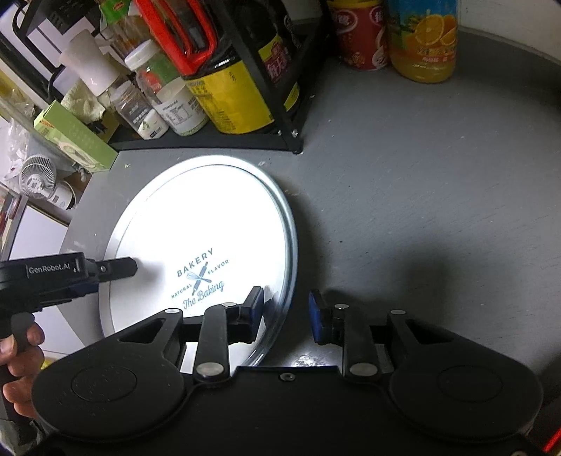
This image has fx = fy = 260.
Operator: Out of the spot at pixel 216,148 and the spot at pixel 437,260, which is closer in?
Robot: The spot at pixel 437,260.
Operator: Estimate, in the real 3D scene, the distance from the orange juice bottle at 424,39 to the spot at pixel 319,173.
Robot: 0.184 meters.
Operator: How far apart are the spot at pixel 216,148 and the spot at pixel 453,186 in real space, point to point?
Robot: 0.254 meters.
